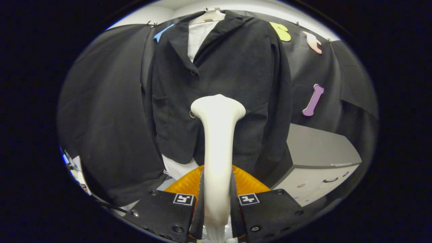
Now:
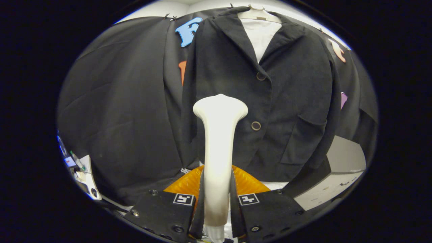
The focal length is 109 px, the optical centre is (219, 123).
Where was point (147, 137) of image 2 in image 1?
[128, 138]
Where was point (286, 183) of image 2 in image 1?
hidden
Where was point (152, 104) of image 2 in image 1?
[131, 107]
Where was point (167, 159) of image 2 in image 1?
[148, 160]
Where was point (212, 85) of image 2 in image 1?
[161, 86]
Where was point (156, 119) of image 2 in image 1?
[135, 121]
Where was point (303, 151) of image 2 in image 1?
[247, 138]
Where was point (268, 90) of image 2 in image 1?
[199, 83]
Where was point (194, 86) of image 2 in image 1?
[152, 88]
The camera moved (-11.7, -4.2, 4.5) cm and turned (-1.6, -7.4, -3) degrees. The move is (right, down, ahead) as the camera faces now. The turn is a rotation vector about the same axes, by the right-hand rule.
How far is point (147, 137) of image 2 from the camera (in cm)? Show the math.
Match in image 1: (128, 138)
Lens distortion: too large to triangulate
Depth ≈ 75.9 cm
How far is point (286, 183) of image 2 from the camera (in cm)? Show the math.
Match in image 1: hidden, so can't triangulate
Depth ≈ 25.7 cm
